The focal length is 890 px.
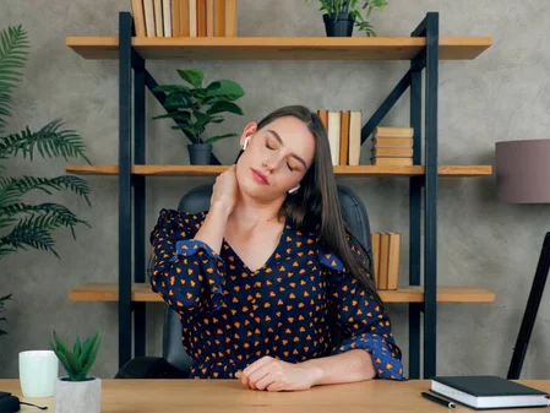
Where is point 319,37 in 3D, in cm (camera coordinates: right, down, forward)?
(17, -64, 337)

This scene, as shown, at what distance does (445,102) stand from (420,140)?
21 cm

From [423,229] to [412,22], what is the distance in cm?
86

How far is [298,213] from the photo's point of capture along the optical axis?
7.18ft

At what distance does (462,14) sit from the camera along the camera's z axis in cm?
367

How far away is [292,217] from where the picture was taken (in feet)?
7.18

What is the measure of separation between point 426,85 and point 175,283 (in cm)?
160

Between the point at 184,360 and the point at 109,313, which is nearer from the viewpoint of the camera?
the point at 184,360

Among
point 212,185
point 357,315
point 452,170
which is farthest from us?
point 452,170

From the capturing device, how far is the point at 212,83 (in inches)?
128

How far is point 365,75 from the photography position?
3.69m

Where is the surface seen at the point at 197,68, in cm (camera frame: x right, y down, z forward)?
(-32, -58, 370)

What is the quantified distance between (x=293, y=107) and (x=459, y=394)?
90 cm

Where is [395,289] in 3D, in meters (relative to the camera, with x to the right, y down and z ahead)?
(0.45, 0.31, 3.33)

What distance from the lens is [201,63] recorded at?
3691 millimetres

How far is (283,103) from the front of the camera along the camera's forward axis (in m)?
3.69

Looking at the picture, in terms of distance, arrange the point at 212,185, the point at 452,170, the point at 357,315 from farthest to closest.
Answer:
the point at 452,170 > the point at 212,185 > the point at 357,315

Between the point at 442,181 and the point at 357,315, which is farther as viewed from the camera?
the point at 442,181

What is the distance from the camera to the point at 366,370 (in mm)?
1819

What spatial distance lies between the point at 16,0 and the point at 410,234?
1.92 meters

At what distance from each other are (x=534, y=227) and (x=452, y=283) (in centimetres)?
41

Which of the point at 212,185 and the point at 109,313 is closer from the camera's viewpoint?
the point at 212,185

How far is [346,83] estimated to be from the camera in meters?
3.68
